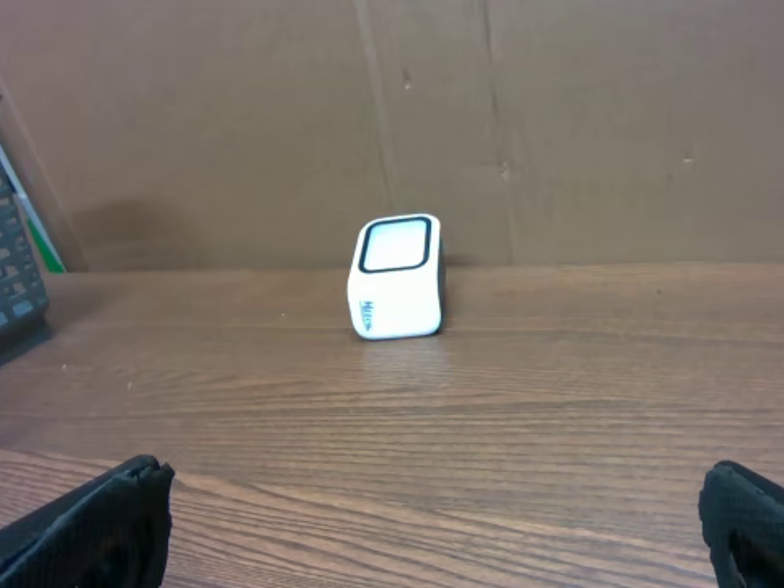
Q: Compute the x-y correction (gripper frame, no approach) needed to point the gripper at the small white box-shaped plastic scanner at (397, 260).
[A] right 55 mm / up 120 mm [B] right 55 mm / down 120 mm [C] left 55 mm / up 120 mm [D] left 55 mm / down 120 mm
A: [D]
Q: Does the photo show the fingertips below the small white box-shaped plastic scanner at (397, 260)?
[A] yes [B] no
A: [A]
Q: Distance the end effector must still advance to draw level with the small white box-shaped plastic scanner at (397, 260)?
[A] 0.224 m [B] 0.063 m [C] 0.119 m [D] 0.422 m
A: [D]
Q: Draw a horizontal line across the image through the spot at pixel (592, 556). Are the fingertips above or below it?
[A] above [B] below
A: [A]
